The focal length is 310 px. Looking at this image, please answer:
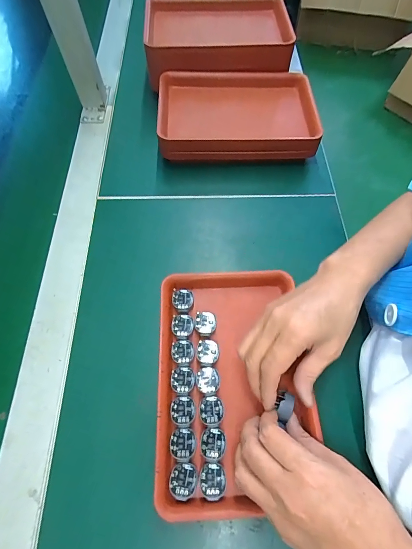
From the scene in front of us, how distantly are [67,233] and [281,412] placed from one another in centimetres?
34.4

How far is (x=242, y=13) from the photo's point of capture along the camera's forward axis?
563 mm

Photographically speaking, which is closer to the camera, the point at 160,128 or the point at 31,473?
the point at 31,473

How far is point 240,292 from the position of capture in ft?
1.258

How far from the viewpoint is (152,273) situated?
0.414 metres

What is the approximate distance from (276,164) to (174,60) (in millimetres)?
229

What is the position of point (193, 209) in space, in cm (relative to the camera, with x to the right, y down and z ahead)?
(-1.8, -9.4, 45.2)

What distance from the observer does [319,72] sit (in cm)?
164.8

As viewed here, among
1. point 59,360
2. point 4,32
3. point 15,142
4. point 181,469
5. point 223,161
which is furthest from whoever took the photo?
point 4,32

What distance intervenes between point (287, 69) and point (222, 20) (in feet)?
0.592

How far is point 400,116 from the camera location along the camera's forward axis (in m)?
1.560

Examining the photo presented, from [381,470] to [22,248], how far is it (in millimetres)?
668

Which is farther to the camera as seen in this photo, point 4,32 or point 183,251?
point 4,32

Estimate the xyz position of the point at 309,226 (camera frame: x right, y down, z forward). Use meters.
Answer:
(0.145, -0.067, 0.434)

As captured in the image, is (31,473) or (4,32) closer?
(31,473)

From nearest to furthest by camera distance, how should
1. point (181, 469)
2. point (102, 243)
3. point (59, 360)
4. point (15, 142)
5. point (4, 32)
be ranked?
1. point (181, 469)
2. point (59, 360)
3. point (102, 243)
4. point (15, 142)
5. point (4, 32)

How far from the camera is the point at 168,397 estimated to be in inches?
12.52

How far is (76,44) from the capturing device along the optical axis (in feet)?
1.485

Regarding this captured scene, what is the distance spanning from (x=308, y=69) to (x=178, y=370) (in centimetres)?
184.5

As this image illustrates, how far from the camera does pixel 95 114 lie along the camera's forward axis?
0.535 m

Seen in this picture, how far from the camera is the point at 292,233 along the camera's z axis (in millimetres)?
429

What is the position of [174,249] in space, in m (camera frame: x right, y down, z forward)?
(-0.042, -0.034, 0.416)

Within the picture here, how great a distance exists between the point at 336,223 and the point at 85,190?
0.365 m
